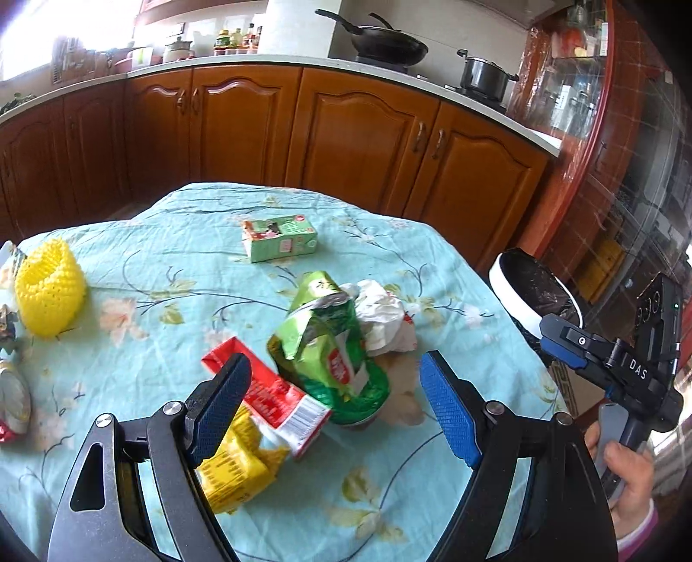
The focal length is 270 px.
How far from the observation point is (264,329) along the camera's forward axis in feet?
0.80

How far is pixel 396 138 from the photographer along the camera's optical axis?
781 mm

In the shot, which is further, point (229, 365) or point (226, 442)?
point (226, 442)

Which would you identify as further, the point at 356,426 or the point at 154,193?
the point at 154,193

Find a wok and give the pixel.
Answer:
(385, 43)

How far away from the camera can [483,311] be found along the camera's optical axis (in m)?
0.32

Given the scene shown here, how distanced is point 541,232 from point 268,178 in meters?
1.07

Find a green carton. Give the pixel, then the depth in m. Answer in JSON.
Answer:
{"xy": [281, 240], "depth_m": 0.314}

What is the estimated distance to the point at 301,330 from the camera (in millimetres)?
166

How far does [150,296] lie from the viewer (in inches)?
9.35

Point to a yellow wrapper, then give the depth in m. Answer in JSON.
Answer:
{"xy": [238, 471], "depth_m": 0.112}

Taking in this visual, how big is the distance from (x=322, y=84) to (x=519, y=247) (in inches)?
38.91

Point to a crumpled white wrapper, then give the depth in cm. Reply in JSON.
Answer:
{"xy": [383, 316], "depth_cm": 21.4}

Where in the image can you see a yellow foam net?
[50, 290]

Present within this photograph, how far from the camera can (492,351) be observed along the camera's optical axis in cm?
27.3

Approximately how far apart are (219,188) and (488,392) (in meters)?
0.65

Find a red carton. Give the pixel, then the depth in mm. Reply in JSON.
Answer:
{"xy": [277, 398], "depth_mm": 151}

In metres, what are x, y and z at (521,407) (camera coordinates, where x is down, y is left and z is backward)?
(0.134, -0.206, -0.215)

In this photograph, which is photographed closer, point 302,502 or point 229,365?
point 229,365

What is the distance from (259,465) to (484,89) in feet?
4.16

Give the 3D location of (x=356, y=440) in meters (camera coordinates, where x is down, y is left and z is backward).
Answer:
(0.120, -0.018, -0.179)

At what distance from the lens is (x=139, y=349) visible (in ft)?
0.63

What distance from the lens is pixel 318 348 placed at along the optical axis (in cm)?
16.4
